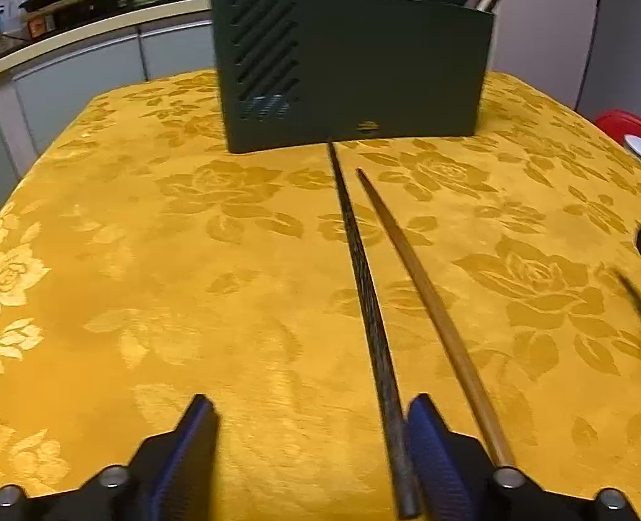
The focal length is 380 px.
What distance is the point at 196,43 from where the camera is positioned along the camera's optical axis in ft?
2.60

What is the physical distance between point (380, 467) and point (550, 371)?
3.27 inches

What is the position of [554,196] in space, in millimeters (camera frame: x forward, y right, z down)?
(239, 169, -51)

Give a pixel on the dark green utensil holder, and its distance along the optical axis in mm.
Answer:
(371,62), 242 mm

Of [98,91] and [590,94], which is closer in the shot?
[98,91]

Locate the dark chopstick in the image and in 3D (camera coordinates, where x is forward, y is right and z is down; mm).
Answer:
(371, 330), at (149, 20, 27)

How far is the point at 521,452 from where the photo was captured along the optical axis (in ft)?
0.35

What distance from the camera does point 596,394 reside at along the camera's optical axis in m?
0.12

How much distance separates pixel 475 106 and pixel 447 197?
0.12 metres

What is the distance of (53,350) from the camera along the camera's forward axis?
0.448ft

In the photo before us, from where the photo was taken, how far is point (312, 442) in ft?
0.37

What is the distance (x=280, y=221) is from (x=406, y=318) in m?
0.09

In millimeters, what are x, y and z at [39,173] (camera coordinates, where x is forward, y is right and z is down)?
(270, -248, -86)

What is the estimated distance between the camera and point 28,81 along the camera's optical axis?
0.69 metres

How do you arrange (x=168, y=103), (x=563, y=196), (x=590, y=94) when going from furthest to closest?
(x=590, y=94) > (x=168, y=103) > (x=563, y=196)

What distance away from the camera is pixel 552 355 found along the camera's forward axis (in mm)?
138

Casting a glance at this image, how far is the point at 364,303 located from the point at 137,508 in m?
0.12

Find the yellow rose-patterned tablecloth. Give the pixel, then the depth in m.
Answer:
(121,281), 0.168 m

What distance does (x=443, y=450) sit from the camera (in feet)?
0.27

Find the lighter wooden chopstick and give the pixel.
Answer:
(442,318)

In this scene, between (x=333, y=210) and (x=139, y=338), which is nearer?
(x=139, y=338)
